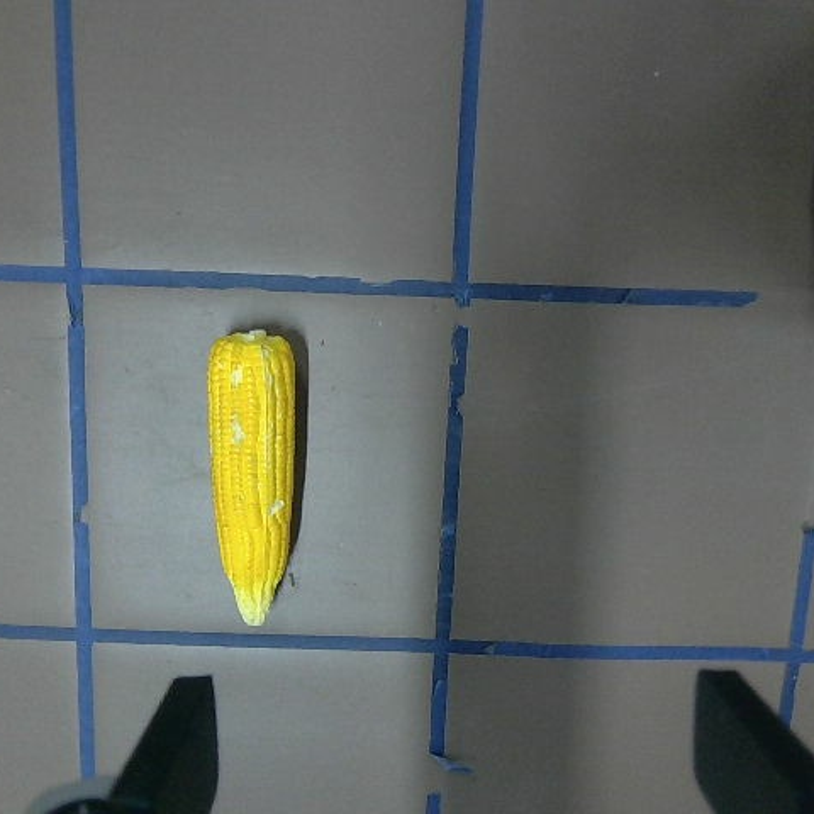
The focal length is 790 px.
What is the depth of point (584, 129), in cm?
46.5
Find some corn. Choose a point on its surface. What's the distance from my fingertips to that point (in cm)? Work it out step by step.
Where the fingertips would meet: pixel (448, 692), depth: about 16.0 cm
Corn: pixel (250, 380), depth: about 44.5 cm
Forward = object depth - fingertip depth = 44.5 - 16.0 = 28.5 cm
Right of the fingertips: about -9.0 cm
Down from the fingertips: about -7.4 cm
Total distance = sqrt(forward^2 + right^2 + down^2) = sqrt(28.5^2 + (-9.0)^2 + (-7.4)^2) = 30.8 cm
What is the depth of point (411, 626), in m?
0.525
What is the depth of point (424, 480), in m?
0.507
